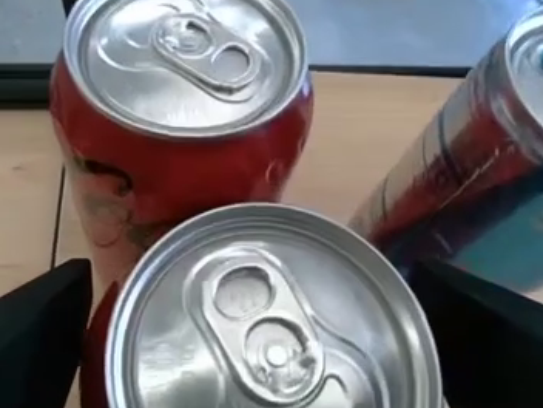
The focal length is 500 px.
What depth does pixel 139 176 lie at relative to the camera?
0.339 feet

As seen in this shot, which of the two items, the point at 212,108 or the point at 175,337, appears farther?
the point at 212,108

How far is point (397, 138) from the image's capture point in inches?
10.69

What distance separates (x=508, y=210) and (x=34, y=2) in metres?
1.646

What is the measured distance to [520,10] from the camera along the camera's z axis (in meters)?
1.878

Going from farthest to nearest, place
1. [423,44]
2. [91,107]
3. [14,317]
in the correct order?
[423,44]
[91,107]
[14,317]

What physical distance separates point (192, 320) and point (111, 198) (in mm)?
49

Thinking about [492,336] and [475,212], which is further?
[475,212]

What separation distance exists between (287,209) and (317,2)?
1.747m

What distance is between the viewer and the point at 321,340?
0.255 ft

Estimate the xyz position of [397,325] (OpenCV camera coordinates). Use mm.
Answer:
(19, 19, 81)

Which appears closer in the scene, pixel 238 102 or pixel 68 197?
pixel 238 102

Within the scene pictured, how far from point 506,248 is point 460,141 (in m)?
0.030

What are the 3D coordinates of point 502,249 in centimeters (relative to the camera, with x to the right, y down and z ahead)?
(5.8, 1.1, 13.6)

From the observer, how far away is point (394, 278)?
0.084 metres

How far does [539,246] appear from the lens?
13.0cm

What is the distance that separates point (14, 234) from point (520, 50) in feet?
0.763

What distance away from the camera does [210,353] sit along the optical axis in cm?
7.3

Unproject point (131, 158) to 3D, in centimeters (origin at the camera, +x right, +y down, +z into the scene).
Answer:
(-2.9, -0.9, 10.0)

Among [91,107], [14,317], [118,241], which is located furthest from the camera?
[118,241]

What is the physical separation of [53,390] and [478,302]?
7.4cm

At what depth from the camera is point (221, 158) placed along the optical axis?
0.332 feet

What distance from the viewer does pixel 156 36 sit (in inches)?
4.06
